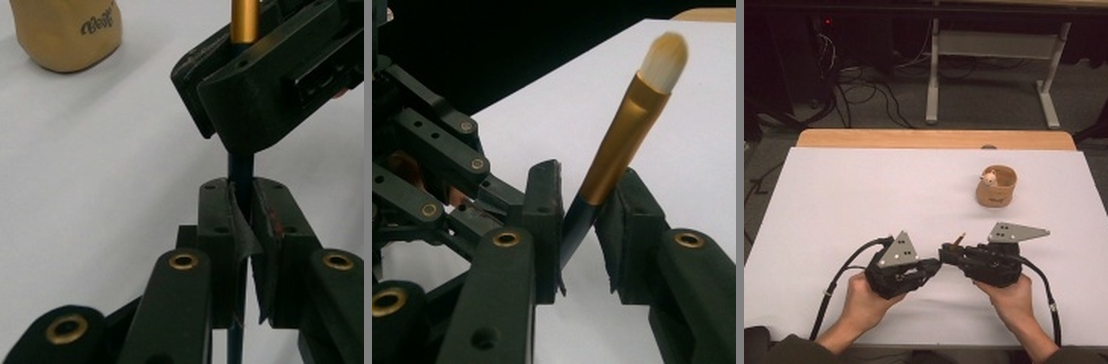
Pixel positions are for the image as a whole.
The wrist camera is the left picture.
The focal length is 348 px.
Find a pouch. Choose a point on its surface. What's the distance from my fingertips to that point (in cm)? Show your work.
Where the fingertips would meet: at (235, 215), depth ≈ 11.4 cm
Pouch: at (66, 32), depth ≈ 25.6 cm
Forward = object depth - fingertip depth = 25.6 - 11.4 = 14.2 cm
Right of the fingertips ≈ -11.4 cm
Down from the fingertips ≈ -12.6 cm
Distance = √(forward² + right² + down²) = √(14.2² + (-11.4)² + (-12.6)²) = 22.1 cm
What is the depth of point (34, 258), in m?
0.18
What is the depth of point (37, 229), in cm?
19.4
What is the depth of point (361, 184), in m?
0.22
